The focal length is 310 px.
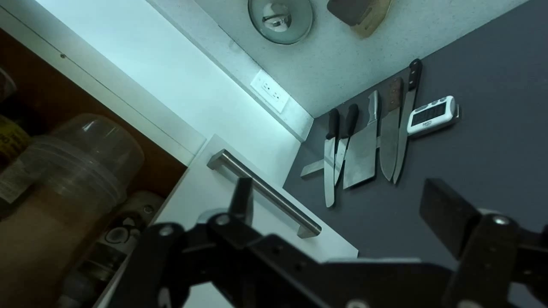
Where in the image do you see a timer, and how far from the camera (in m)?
[431,115], 0.549 m

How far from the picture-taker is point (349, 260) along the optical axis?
18.69 inches

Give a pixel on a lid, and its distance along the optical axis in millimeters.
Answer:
(280, 22), 774 millimeters

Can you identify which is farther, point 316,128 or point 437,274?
point 316,128

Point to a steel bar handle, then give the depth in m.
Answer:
[269,194], 0.392 m

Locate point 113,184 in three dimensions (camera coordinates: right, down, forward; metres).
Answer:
(-0.177, 0.032, 0.342)

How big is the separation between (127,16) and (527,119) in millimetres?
804

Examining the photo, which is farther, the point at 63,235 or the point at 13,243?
the point at 63,235

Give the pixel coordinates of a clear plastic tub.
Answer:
(89, 146)

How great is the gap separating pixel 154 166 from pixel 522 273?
392 millimetres

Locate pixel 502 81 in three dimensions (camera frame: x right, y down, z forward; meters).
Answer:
(0.367, -0.119, 0.511)

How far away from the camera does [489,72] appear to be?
1.793 ft

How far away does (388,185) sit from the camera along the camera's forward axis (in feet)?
1.801

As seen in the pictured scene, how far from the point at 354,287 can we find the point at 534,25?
2.241 feet

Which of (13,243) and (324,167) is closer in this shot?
(13,243)

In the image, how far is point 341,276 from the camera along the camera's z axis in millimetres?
80

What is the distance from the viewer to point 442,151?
20.04 inches

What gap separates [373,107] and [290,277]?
28.00 inches

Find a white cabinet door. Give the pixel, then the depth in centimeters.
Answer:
(201, 188), 36.9 centimeters

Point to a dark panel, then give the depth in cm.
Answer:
[492,56], 56.9 cm

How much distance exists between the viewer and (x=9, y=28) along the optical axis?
315 millimetres

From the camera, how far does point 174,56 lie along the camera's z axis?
78.1 centimetres

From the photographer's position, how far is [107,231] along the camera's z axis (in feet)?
1.419
